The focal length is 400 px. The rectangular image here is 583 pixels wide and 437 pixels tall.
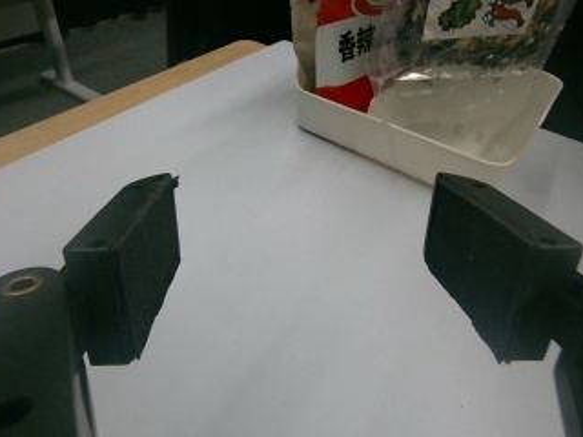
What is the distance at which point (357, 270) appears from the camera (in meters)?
0.309

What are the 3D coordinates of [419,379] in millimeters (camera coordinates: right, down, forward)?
(80, 101, 250)

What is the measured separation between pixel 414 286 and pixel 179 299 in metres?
0.174

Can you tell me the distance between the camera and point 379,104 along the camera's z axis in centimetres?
40.2

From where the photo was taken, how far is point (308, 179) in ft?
1.256

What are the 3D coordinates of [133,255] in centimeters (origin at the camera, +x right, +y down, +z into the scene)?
(-3.1, 0.7, 7.7)

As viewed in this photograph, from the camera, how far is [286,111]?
474mm

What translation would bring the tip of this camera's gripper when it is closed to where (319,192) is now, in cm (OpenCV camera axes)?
(2.5, -2.0, 26.4)

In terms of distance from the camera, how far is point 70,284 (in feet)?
0.237

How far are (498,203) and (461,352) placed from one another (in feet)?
0.699

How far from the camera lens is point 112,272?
0.232 ft

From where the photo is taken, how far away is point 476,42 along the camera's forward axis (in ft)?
1.191

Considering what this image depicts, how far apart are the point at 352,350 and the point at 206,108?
0.324 meters

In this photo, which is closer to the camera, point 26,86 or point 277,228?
point 277,228

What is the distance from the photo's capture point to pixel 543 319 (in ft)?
0.258

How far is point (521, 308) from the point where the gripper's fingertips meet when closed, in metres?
0.057

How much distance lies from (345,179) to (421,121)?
15.1 centimetres

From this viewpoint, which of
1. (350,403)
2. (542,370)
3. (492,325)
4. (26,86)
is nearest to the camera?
(492,325)

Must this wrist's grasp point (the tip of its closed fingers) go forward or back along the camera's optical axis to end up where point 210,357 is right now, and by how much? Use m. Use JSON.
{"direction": "forward", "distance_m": 0.134}

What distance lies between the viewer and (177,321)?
0.257 meters

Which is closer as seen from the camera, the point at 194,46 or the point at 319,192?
the point at 319,192

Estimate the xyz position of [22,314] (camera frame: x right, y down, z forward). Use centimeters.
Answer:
(-4.4, 1.6, 6.2)

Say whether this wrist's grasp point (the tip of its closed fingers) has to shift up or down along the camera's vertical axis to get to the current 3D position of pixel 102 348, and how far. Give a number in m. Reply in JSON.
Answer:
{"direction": "down", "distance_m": 0.030}

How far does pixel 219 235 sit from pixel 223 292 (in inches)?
2.17

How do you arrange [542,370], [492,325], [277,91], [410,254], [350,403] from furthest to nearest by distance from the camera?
[277,91] > [410,254] > [542,370] > [350,403] > [492,325]

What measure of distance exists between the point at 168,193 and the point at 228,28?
1.492 metres
